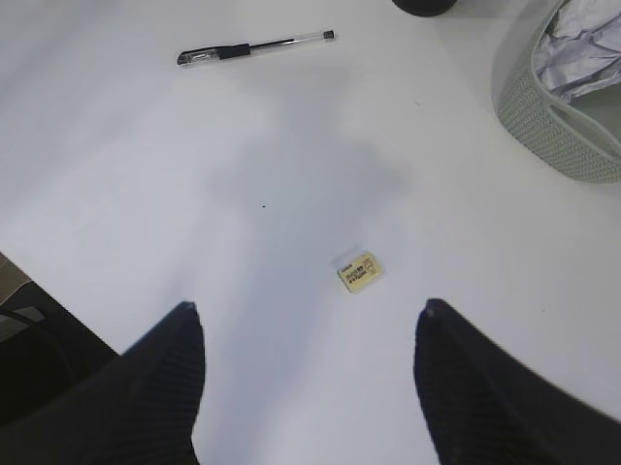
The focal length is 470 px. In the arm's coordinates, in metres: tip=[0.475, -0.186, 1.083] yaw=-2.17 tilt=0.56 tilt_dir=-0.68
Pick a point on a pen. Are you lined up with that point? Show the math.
Pen: at (223, 52)
Going straight down, the gripper lands at: (283, 286)
Offset right in the image ≈ -0.057 m
Offset up in the image ≈ 0.219 m
Image right, in the arm's axes = (cos(yaw), sin(yaw)) = (cos(-2.17), sin(-2.17)) = (-0.564, -0.826)
Image up, in the arm's axes = (-sin(yaw), cos(yaw)) = (0.826, -0.564)
Move = offset right * image right + offset up * image up = -0.057 * (-0.564, -0.826) + 0.219 * (0.826, -0.564) = (0.213, -0.076) m
Target = tip + move = (0.475, -0.186) + (0.213, -0.076) = (0.688, -0.262) m
Distance to move = sqrt(0.213^2 + (-0.076)^2) = 0.226 m
Lined up (within 0.02 m)? 0.226 >= 0.02, so no
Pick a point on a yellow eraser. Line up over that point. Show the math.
Yellow eraser: at (363, 270)
Going straight down, the gripper lands at: (283, 286)
Offset right in the image ≈ 0.068 m
Offset up in the image ≈ 0.014 m
Image right, in the arm's axes = (cos(yaw), sin(yaw)) = (cos(-2.17), sin(-2.17)) = (-0.564, -0.826)
Image up, in the arm's axes = (-sin(yaw), cos(yaw)) = (0.826, -0.564)
Move = offset right * image right + offset up * image up = 0.068 * (-0.564, -0.826) + 0.014 * (0.826, -0.564) = (-0.027, -0.064) m
Target = tip + move = (0.475, -0.186) + (-0.027, -0.064) = (0.448, -0.250) m
Distance to move = sqrt((-0.027)^2 + (-0.064)^2) = 0.069 m
Lined up before the move (within 0.02 m)? 0.069 >= 0.02, so no
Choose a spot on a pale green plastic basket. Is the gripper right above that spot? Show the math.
Pale green plastic basket: at (564, 136)
Going straight down, the gripper lands at: (283, 286)
Offset right in the image ≈ 0.225 m
Offset up in the image ≈ 0.121 m
Image right, in the arm's axes = (cos(yaw), sin(yaw)) = (cos(-2.17), sin(-2.17)) = (-0.564, -0.826)
Image up, in the arm's axes = (-sin(yaw), cos(yaw)) = (0.826, -0.564)
Move = offset right * image right + offset up * image up = 0.225 * (-0.564, -0.826) + 0.121 * (0.826, -0.564) = (-0.027, -0.254) m
Target = tip + move = (0.475, -0.186) + (-0.027, -0.254) = (0.448, -0.440) m
Distance to move = sqrt((-0.027)^2 + (-0.254)^2) = 0.255 m
Lined up (within 0.02 m)? 0.255 >= 0.02, so no
